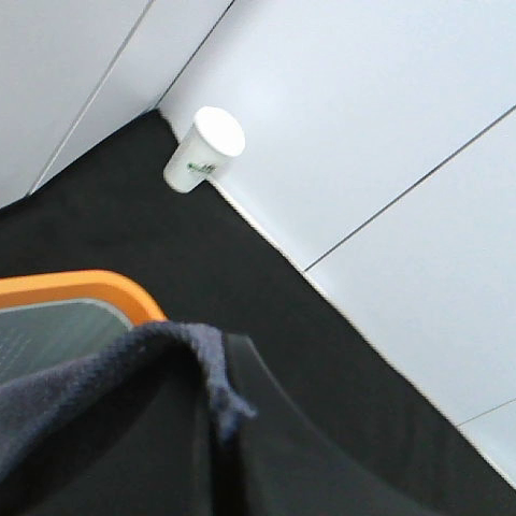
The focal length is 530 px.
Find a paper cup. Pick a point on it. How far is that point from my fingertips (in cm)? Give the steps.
Where the fingertips would meet: pixel (213, 373), depth ≈ 12.1 cm
Paper cup: pixel (214, 139), depth ≈ 79.4 cm
Ahead = object depth - fingertip depth = 79.4 - 12.1 = 67.3 cm
Right of the fingertips ≈ 0.1 cm
Down from the fingertips ≈ -17.4 cm
Straight-line distance = √(ahead² + right² + down²) = √(67.3² + 0.1² + (-17.4)²) = 69.5 cm
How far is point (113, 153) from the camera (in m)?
0.769
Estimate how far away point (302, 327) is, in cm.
85.0
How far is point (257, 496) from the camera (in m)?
0.062
